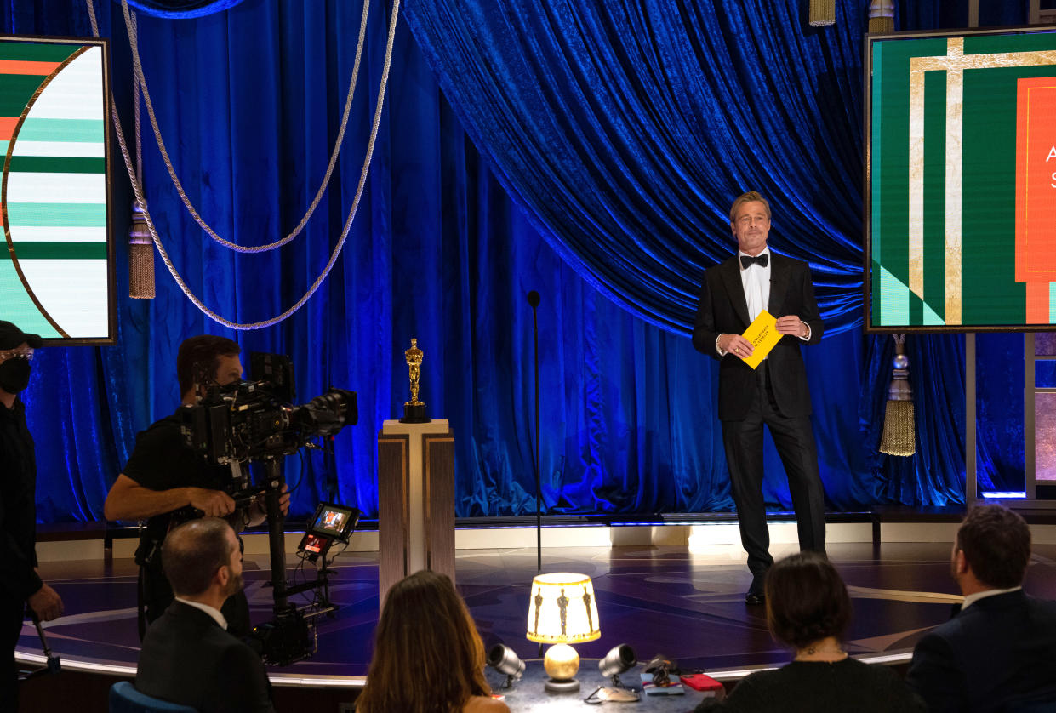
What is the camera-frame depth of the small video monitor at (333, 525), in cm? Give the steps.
Edge pixels: (313, 515), (355, 527)
True size across the view ≈ 17.6 cm
Size in pixels = √((355 − 313)² + (527 − 515)²) = 44 px
Focal length ≈ 1070 px
Distance = focal length × true size ÷ size in pixels = 1070 × 17.6 ÷ 44 = 428.0 cm
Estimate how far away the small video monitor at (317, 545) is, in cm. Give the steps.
Edge pixels: (298, 545), (332, 545)
True size across the view ≈ 13.8 cm
Size in pixels = 332 − 298 = 34 px
Distance = focal length × true size ÷ size in pixels = 1070 × 13.8 ÷ 34 = 434.3 cm
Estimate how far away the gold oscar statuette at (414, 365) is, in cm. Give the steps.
Edge pixels: (416, 338), (415, 423)
True size across the view ≈ 32.7 cm
Size in pixels = √((416 − 415)² + (423 − 338)²) = 85 px
Distance = focal length × true size ÷ size in pixels = 1070 × 32.7 ÷ 85 = 411.6 cm
